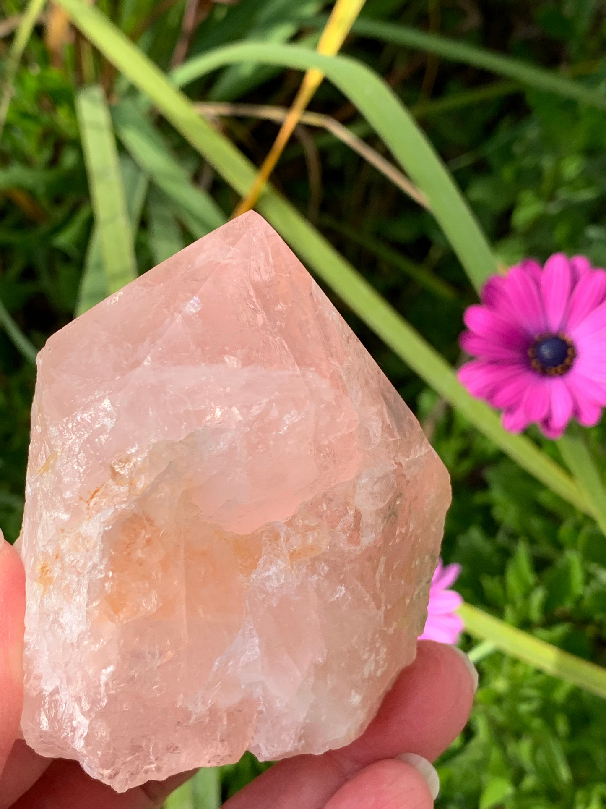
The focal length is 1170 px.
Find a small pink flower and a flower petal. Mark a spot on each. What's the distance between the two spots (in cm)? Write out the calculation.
Small pink flower: at (443, 607), depth: about 36.3 cm
Flower petal: at (555, 289), depth: about 35.0 cm
Difference across the image: about 10.2 cm
Depth difference = 36.3 - 35.0 = 1.3 cm
Total distance = sqrt(difference across the image^2 + depth difference^2) = sqrt(10.2^2 + 1.3^2) = 10.3 cm
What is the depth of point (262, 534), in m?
0.289
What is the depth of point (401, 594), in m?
0.304
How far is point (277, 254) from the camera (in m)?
0.297
